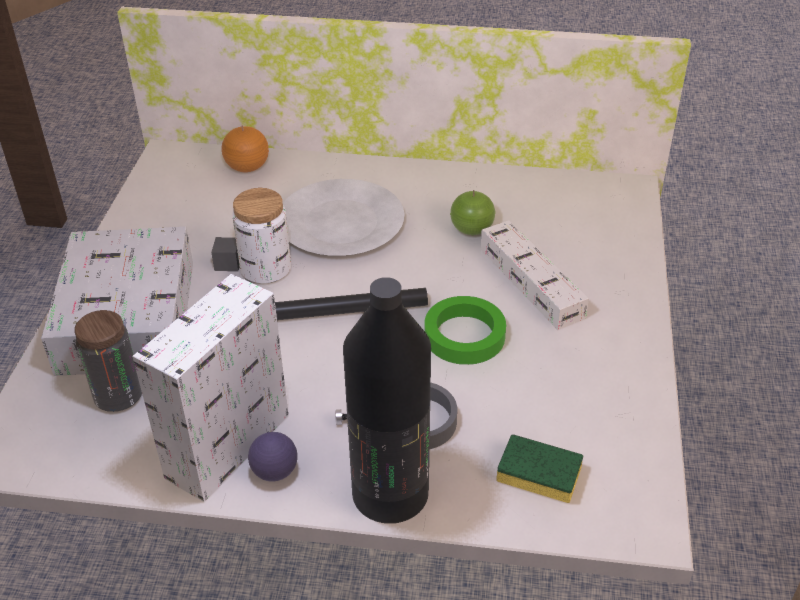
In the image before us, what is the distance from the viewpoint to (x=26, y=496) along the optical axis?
1.160 meters

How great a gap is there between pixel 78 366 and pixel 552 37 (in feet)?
2.686

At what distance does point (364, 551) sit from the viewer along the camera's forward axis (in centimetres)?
195.4

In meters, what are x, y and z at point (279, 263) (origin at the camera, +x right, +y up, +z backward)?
(-0.169, 0.051, -1.412)

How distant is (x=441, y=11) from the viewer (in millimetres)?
3678

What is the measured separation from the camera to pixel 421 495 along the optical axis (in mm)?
1119

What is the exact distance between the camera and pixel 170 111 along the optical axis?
1.671 metres

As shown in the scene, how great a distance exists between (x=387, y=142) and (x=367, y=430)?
0.738 m

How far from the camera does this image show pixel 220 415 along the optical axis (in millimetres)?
1108

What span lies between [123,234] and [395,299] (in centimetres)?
60.7

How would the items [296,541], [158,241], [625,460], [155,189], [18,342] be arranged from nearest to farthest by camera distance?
1. [625,460]
2. [158,241]
3. [155,189]
4. [296,541]
5. [18,342]

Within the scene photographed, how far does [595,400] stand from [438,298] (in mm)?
272

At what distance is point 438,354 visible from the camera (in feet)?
4.316

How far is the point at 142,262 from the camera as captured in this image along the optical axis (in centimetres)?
136.1

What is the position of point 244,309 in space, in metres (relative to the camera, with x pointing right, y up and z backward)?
(-0.168, -0.010, -1.089)

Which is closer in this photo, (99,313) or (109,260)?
(99,313)

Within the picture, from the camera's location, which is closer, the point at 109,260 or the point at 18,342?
the point at 109,260

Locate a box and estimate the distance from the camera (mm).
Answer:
(119, 284), 1327 mm

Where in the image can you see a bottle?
(388, 407)
